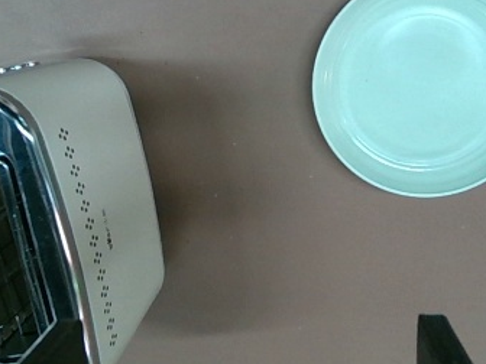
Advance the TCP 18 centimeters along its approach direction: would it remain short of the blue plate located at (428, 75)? yes
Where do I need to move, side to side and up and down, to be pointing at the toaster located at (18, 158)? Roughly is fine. left 16 centimeters; up 2 centimeters
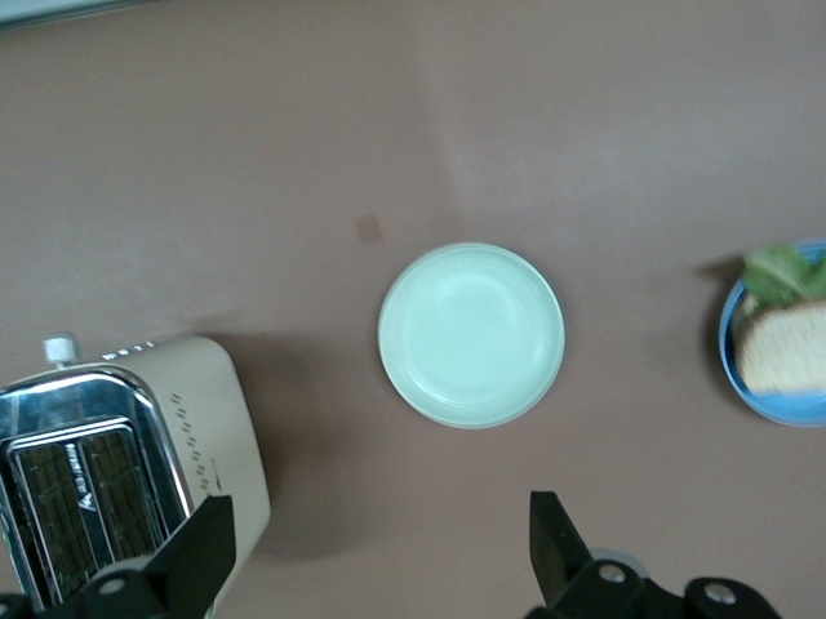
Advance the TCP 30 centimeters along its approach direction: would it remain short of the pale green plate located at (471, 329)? yes
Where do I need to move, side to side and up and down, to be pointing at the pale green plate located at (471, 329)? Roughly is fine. right 7 centimeters; up 1 centimeter
